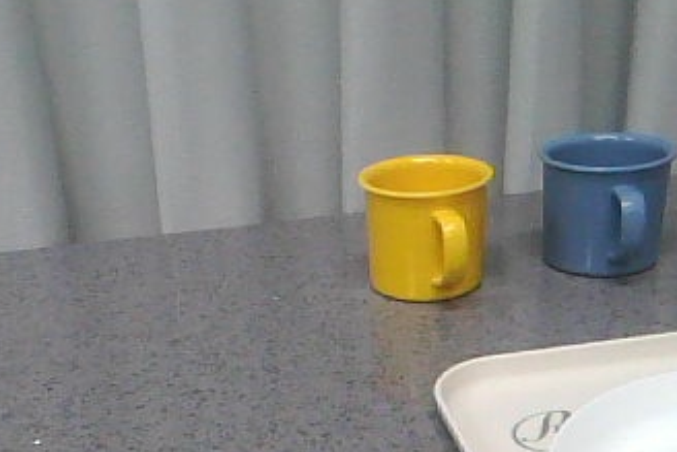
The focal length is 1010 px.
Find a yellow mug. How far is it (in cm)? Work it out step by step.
Location: (426, 199)
Opposite edges: (368, 228), (486, 228)
Apparent size = 486 - 368 = 118 px
True size ≈ 6.6 cm
Distance from the camera = focal length * true size / apparent size = 1010 * 6.6 / 118 = 56.5 cm
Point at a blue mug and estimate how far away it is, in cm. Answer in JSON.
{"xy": [605, 178], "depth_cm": 56.3}
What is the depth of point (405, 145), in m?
0.73
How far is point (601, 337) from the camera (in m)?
0.53
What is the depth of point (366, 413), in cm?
47.5
